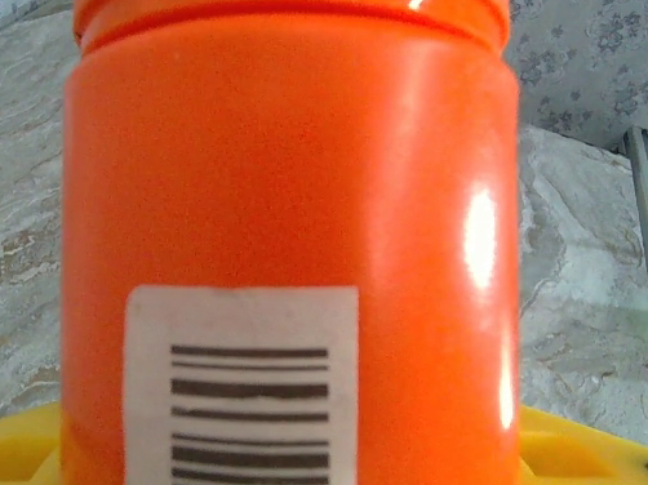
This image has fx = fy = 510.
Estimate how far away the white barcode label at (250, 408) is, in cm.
4.8
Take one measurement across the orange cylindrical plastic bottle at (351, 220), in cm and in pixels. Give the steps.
Physical span ≈ 4.8 cm
Edges: (63, 220), (515, 220)
Span in the image = 515 - 63 = 452 px
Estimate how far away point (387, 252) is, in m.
0.045
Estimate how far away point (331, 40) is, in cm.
4.4
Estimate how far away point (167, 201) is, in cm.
4.6
